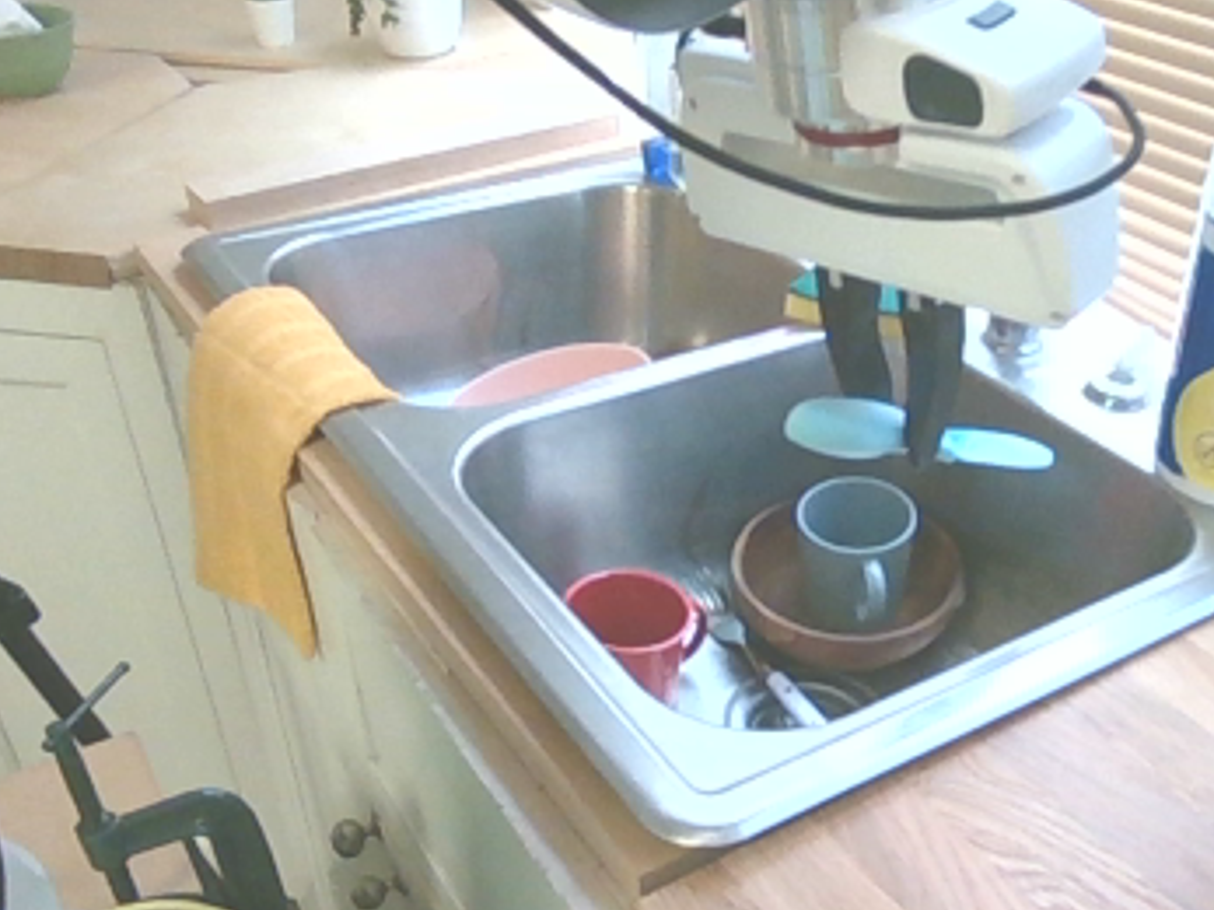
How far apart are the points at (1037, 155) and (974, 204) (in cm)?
4.3
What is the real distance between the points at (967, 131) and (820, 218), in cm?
9.9
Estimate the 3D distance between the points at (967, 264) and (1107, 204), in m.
0.06
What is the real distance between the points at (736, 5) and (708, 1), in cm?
1.3
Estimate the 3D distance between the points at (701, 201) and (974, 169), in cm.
15.6
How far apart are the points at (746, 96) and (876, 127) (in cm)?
7.2
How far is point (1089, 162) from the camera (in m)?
0.48
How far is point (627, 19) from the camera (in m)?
0.42
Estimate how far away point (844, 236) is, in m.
0.56
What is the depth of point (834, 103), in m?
0.49
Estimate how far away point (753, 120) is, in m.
0.56
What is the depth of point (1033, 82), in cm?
45.9
